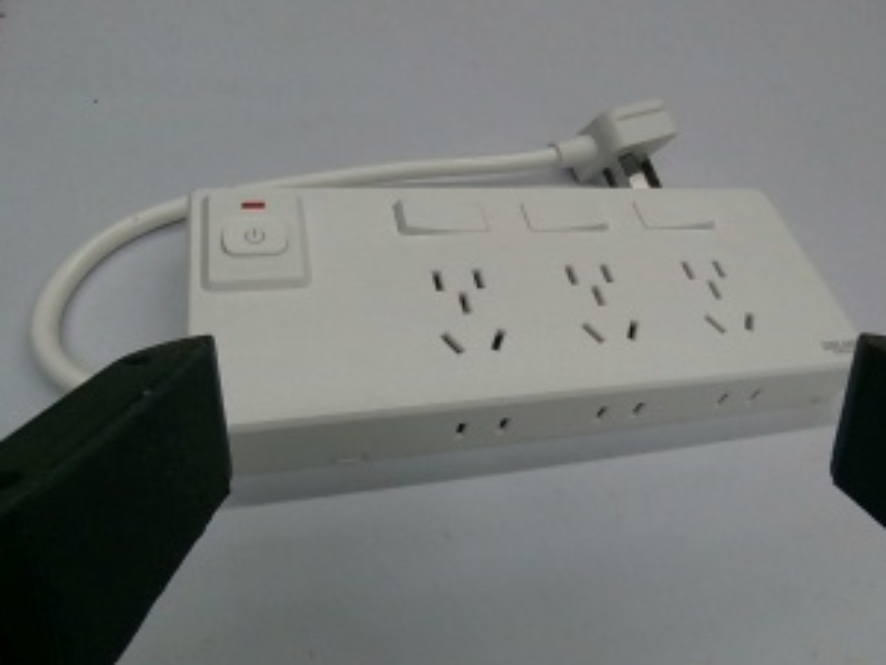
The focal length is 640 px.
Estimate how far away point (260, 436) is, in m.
0.157
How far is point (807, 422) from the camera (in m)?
0.221
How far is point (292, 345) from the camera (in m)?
0.169
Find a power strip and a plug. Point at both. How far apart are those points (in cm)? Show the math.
Power strip: pixel (434, 319), depth ~ 18.3 cm
Plug: pixel (610, 148), depth ~ 24.6 cm
Difference across the image ~ 9.3 cm
Depth difference = 24.6 - 18.3 = 6.3 cm
Distance = sqrt(difference across the image**2 + depth difference**2) = sqrt(9.3**2 + 6.3**2) = 11.2 cm
